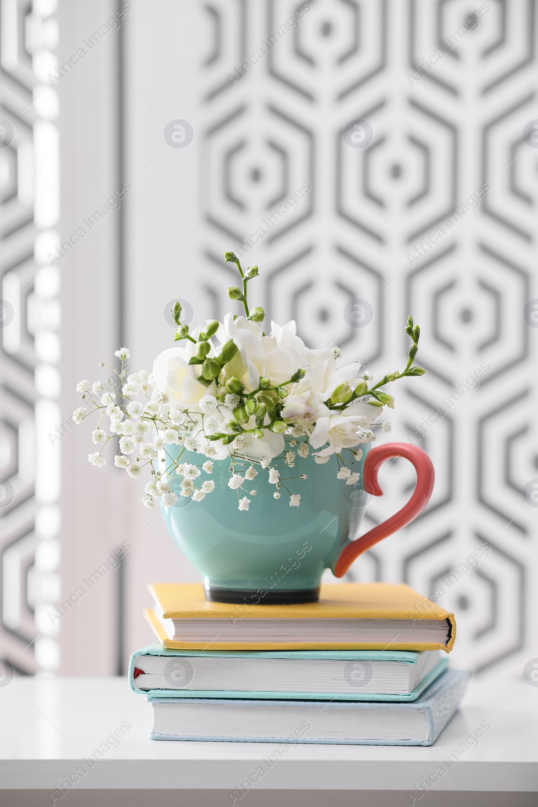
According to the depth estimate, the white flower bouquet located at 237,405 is 594 millimetres from the camera.
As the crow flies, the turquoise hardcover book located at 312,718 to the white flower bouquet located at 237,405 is 183 millimetres.
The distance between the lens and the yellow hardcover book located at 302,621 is 613 millimetres.
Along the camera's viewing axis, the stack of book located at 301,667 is 608 millimetres out.
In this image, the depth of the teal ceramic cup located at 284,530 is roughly 619 millimetres.
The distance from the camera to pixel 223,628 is 610 millimetres.
